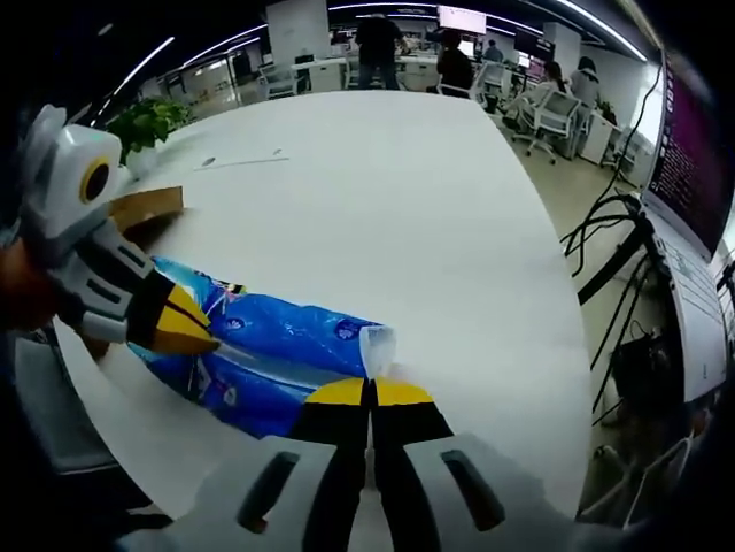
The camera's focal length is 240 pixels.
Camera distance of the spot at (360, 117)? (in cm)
Maybe 51.6 cm.

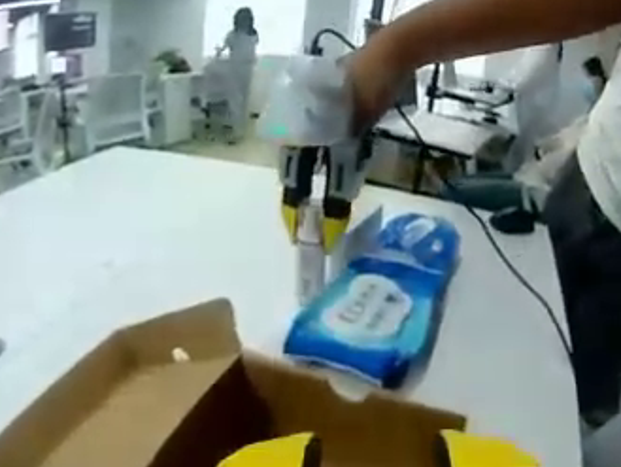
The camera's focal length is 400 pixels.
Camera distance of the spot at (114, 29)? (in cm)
Maybe 531.0 cm.

